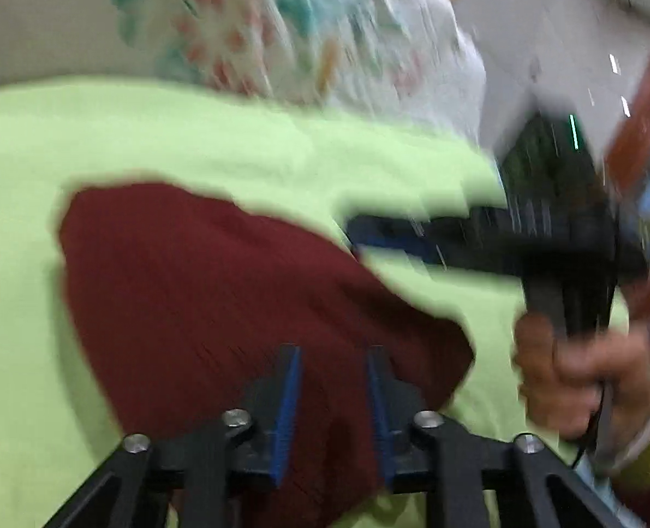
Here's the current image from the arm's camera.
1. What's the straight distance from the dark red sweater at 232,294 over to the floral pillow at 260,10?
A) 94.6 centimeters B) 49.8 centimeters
B)
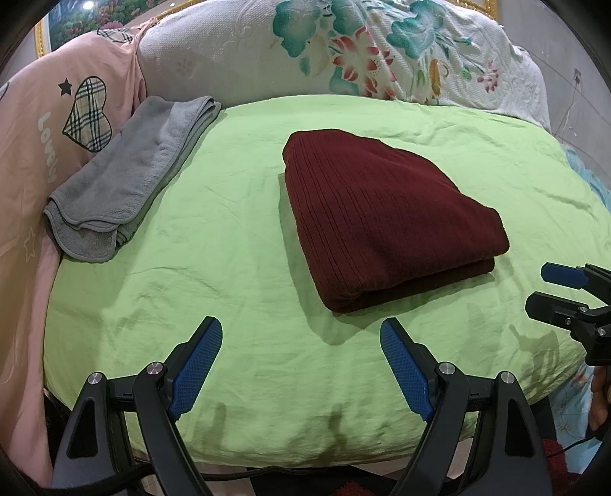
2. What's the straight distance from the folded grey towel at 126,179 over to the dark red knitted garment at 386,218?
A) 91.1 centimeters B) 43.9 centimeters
B)
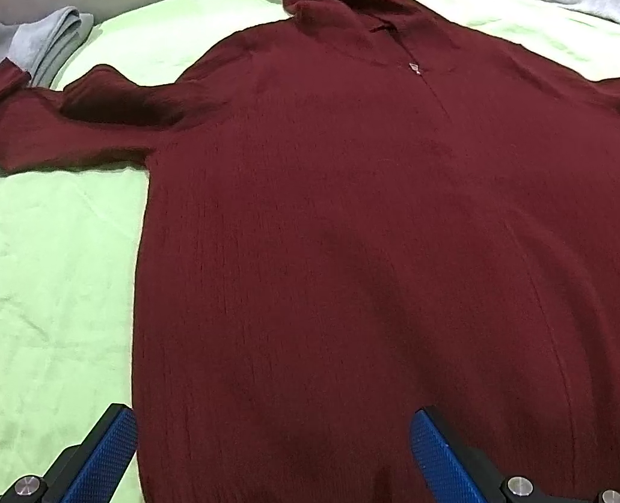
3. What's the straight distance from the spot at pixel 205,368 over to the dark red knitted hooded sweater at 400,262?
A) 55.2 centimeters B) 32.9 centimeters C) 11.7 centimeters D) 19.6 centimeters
C)
